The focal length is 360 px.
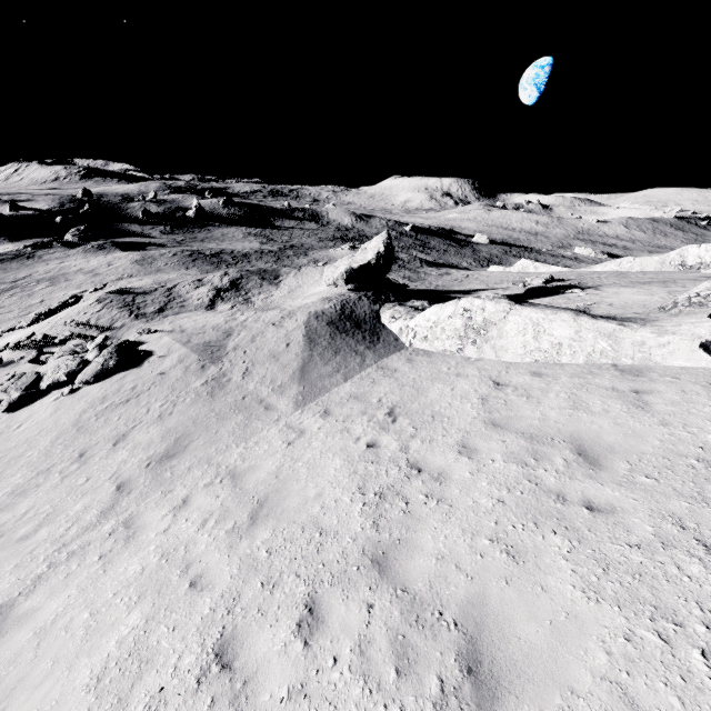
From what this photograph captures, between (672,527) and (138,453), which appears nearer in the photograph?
(672,527)

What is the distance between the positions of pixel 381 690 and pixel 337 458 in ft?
14.7

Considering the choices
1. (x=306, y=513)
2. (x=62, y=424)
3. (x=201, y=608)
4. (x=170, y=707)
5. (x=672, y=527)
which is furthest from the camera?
(x=62, y=424)

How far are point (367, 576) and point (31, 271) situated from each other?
53.0 metres

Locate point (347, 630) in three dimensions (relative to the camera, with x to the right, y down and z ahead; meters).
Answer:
(-0.10, 3.31, 4.27)

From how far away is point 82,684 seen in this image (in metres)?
4.36

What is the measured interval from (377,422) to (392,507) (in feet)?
10.1

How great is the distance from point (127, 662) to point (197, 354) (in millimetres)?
11158

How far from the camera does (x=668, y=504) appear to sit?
4879mm

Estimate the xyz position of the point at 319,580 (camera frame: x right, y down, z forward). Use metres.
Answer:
(-0.51, 3.18, 5.03)

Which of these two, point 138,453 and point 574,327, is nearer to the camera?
point 138,453

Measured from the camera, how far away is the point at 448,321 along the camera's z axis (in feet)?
41.1

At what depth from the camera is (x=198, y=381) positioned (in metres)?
12.6

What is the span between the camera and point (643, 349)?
366 inches

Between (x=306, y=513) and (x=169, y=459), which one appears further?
(x=169, y=459)

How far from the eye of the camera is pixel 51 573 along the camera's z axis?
6391 millimetres

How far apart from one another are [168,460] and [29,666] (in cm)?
457

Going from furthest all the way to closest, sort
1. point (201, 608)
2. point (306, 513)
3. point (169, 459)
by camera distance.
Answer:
1. point (169, 459)
2. point (306, 513)
3. point (201, 608)

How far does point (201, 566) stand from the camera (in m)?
5.75

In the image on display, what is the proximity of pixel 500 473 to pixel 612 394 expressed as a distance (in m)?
3.80

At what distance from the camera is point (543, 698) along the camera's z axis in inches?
129

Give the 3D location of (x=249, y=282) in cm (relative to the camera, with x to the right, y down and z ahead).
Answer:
(-804, -552, 2695)

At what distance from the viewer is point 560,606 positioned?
3.99 m
